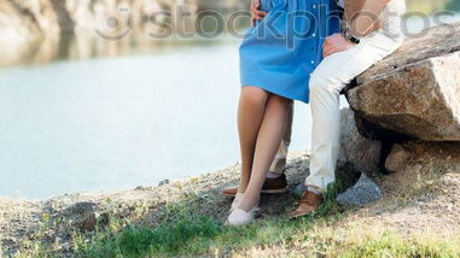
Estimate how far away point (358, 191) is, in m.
6.465
